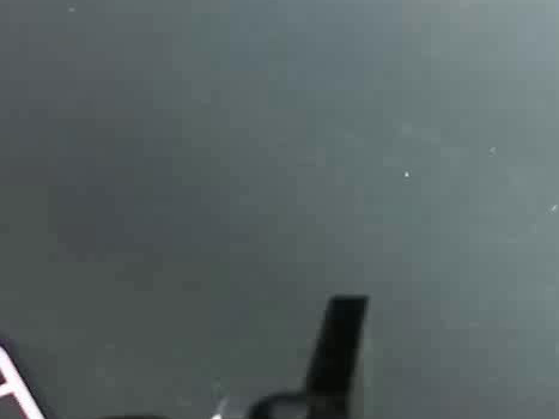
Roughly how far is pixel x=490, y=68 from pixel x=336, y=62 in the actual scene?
~9.4 cm
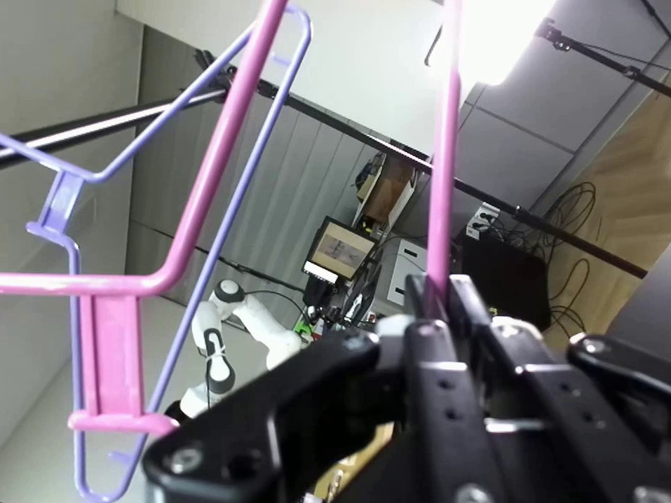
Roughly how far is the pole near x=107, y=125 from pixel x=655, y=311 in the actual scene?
~75.9 cm
